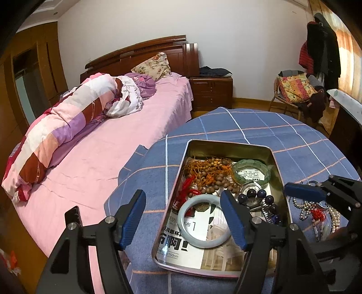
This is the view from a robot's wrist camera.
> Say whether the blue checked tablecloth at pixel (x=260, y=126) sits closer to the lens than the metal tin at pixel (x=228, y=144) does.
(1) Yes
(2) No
2
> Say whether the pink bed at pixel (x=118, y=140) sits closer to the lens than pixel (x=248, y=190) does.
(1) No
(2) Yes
1
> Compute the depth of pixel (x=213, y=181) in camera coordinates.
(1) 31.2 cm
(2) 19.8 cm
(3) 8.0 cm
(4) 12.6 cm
2
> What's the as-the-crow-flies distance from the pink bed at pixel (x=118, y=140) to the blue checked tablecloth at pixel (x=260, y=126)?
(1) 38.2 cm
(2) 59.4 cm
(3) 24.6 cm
2
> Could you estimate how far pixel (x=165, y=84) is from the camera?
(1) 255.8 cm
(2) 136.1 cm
2
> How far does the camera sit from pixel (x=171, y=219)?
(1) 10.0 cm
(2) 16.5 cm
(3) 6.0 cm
2
